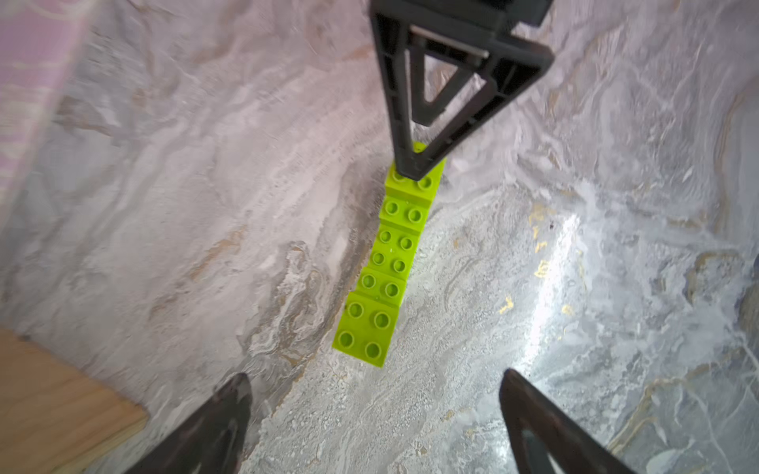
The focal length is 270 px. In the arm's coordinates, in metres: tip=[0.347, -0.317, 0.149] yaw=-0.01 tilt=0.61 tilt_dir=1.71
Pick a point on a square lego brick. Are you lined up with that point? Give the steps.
Square lego brick: pixel (370, 318)
Going straight down, the gripper lands at: (387, 339)
Offset right in the picture ≈ -0.010 m
Offset up in the picture ≈ 0.011 m
Picture right, in the arm's axes = (cos(yaw), sin(yaw)) = (cos(-0.01), sin(-0.01)) = (1.000, -0.010)
Picture up, in the arm's axes = (-sin(yaw), cos(yaw)) = (0.010, 1.000)
Move = offset right × picture right + offset up × picture up = -0.010 × (1.000, -0.010) + 0.011 × (0.010, 1.000) = (-0.010, 0.011) m
New position = tip + move = (0.347, -0.317) + (-0.010, 0.011) = (0.337, -0.306) m
Length of the move = √((-0.010)² + 0.011²) = 0.015 m
Lined up (within 0.02 m)? 0.015 < 0.02, so yes
